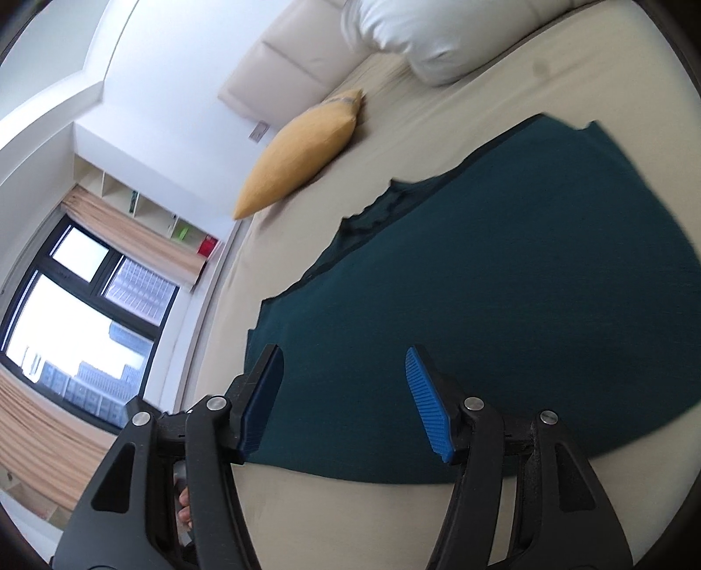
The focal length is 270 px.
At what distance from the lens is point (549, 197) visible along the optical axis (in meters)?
0.152

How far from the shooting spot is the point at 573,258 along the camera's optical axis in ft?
0.404

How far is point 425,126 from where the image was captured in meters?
0.368

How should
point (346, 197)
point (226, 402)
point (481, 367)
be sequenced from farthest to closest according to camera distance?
1. point (346, 197)
2. point (481, 367)
3. point (226, 402)

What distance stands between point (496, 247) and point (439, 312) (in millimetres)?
66

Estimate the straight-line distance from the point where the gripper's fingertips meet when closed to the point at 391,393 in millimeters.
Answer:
83

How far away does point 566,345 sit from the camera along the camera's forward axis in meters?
0.109

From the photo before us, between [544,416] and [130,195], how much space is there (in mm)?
3289

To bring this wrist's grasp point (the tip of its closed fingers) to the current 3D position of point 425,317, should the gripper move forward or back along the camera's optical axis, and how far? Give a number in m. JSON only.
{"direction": "forward", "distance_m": 0.070}

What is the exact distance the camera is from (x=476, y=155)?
240 millimetres

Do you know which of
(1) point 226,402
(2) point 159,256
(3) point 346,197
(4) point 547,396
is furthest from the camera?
(2) point 159,256

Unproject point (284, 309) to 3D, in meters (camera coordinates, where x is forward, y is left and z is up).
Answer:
(0.403, 0.090, -0.037)

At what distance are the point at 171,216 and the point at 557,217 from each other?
3.143m

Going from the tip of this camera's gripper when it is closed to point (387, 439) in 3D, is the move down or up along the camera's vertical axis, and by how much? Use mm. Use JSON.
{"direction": "down", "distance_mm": 75}

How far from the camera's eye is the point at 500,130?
0.754ft

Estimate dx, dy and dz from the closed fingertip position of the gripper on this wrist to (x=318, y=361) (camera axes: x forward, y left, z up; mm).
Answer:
(145, 28, -44)

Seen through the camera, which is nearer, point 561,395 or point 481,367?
point 561,395

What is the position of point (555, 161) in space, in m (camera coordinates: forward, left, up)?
(0.156, -0.178, 0.104)

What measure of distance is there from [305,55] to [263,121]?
0.689 meters

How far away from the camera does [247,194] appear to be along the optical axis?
74.8cm

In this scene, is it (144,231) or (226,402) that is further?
(144,231)

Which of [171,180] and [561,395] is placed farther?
[171,180]

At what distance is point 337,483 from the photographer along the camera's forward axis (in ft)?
0.584

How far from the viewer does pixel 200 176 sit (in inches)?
82.99

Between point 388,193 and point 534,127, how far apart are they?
207 mm

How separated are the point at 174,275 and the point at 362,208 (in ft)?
9.217

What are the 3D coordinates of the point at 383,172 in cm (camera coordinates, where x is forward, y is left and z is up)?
(39.8, -6.2, 17.8)
